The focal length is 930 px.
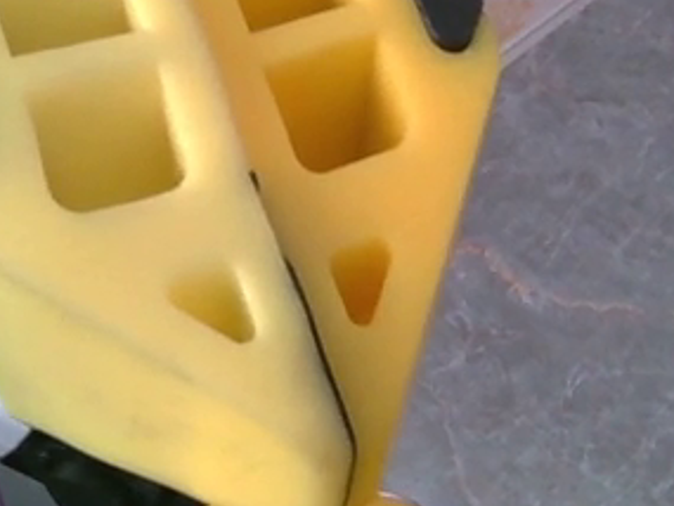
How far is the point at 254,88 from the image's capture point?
7.3cm

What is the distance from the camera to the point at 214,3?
7.4 cm

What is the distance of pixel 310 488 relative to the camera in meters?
0.069

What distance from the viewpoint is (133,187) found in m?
0.076

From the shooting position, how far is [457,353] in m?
0.488

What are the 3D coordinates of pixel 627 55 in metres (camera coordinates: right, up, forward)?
(0.177, 0.121, 0.559)

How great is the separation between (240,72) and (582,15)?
23.03 inches

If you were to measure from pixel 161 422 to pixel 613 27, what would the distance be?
0.570m

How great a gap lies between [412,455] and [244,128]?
0.408m

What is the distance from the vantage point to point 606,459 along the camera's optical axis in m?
0.398

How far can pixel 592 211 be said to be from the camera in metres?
0.494

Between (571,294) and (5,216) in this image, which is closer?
(5,216)

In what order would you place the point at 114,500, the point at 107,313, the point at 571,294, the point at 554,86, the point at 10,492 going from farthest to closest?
the point at 10,492, the point at 554,86, the point at 571,294, the point at 114,500, the point at 107,313

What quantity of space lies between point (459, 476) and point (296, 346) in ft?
1.274

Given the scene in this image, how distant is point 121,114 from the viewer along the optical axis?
0.234 ft

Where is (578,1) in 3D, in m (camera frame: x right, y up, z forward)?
(0.170, 0.178, 0.645)

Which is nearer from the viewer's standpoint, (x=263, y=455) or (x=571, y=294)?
(x=263, y=455)

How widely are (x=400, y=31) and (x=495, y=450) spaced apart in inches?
14.97

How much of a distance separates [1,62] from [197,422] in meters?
0.031

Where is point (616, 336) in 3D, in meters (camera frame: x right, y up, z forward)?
(0.129, -0.038, 0.435)

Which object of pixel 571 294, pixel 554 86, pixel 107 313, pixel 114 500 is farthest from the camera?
pixel 554 86

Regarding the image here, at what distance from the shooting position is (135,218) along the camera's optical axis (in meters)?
0.067

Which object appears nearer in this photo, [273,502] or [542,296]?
[273,502]
